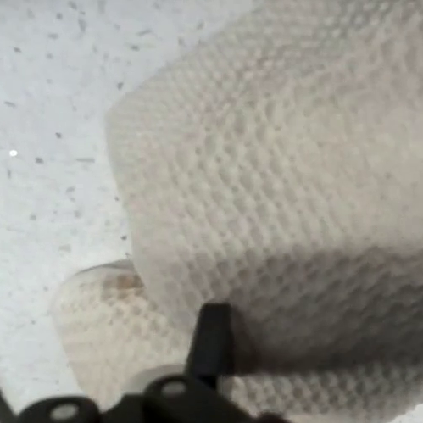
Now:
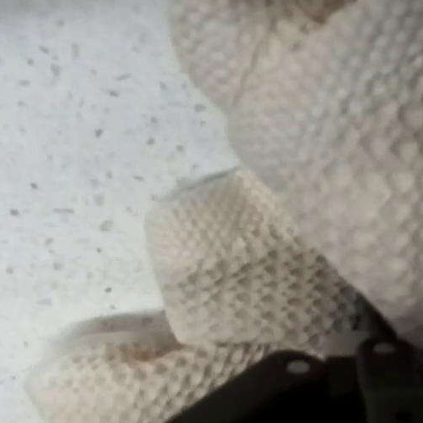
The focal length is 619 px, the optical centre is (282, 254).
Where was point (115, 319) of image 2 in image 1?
[123, 262]
